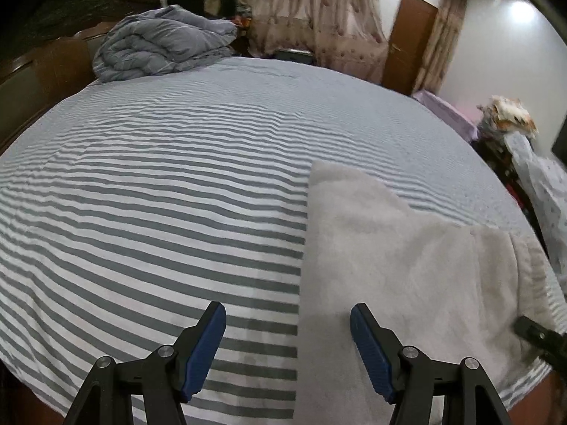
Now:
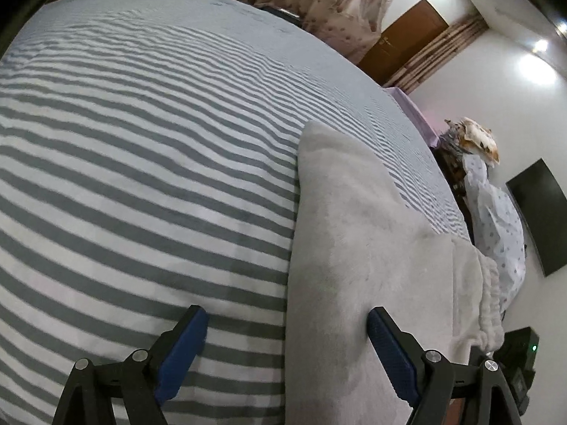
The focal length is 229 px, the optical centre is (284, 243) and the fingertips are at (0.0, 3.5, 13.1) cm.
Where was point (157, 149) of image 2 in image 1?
[198, 213]
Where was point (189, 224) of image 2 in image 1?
[225, 260]
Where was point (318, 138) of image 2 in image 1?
[317, 174]
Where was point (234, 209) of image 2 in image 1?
[257, 245]
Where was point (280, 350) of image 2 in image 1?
[295, 343]
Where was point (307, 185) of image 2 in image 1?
[311, 216]
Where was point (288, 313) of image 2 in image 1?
[300, 315]
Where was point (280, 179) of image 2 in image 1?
[295, 215]
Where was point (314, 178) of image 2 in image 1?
[315, 209]
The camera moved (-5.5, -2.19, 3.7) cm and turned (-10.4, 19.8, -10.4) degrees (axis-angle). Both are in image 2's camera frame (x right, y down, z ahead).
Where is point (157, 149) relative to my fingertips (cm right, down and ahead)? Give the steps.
In image 1: (198, 213)
Lens distortion: too large to triangulate
Estimated depth ≈ 12.2 cm
Right of the camera ≈ -8.1 cm
Down from the camera ≈ -6.1 cm
From the fingertips = (right, down, depth) − fingertips = (-8.1, -6.1, 12.2) − (0.0, 3.5, 13.1) = (-8.1, -9.6, -0.9) cm
Between the fingers? no
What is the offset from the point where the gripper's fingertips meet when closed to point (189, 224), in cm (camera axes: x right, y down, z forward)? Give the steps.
In image 1: (225, 260)
Lens distortion: small
Without the rotation = (225, 260) rotated by (10.4, -19.8, 10.4) degrees = (129, 196)
Shift in x = 129 − 189 = -60 px
Pixels from centre = 129 − 284 = -155 px
Depth = (focal length × move right − pixels from centre × move ahead) / shift = (229 × (-5.5) − (-155) × 3.7) / (-60) = (-1259.5 − (-573.5)) / (-60) = -686 / (-60) = 11.4 cm
Right of the camera ≈ -5.0 cm
Down from the camera ≈ -1.0 cm
From the fingertips = (right, down, depth) − fingertips = (-5.0, -1.0, 11.4) − (0.0, 3.5, 13.1) = (-5.0, -4.5, -1.7) cm
Between the fingers? no
